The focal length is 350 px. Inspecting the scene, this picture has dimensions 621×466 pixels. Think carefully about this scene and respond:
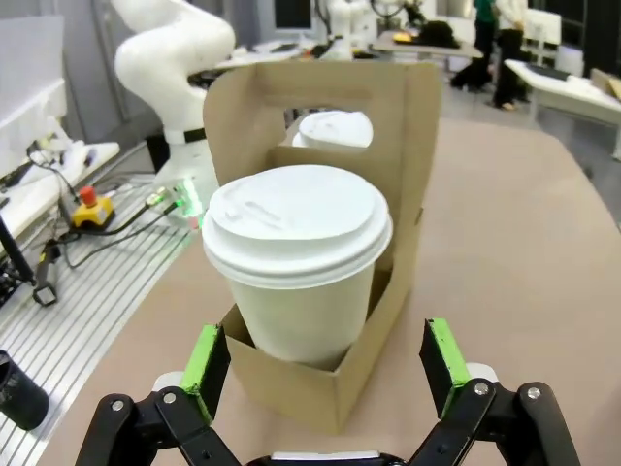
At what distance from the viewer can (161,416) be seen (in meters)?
0.085

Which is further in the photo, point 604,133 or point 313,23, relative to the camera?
point 604,133

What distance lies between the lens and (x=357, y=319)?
0.187 metres

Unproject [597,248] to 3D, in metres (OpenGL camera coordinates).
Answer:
(0.374, -0.010, -0.354)

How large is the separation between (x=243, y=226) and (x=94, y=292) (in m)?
0.592

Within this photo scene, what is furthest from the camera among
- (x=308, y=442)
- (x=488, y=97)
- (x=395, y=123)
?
(x=488, y=97)

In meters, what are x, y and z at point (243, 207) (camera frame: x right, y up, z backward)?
(-0.030, 0.015, -0.153)

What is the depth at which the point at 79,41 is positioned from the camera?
242.7cm

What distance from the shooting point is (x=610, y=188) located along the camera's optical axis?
215.4cm

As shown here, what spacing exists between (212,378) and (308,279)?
0.052 metres

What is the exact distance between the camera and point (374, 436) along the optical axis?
0.228m

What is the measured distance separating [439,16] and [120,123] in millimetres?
4878

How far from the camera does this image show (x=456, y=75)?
383.7 cm

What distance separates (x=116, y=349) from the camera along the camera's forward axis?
1.000 feet

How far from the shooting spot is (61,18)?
2.655 feet

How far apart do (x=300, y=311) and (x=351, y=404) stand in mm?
123

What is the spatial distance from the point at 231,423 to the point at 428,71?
0.904 feet

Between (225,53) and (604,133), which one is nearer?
(225,53)

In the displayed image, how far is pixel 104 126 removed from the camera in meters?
3.053

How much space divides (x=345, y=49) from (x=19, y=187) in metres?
1.773

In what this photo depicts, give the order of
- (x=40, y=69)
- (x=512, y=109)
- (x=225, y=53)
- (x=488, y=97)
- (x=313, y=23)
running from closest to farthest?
(x=225, y=53) → (x=40, y=69) → (x=313, y=23) → (x=512, y=109) → (x=488, y=97)

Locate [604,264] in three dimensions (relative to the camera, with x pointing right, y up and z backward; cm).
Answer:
(36.4, -3.0, -32.9)

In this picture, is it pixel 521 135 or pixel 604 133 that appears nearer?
pixel 521 135
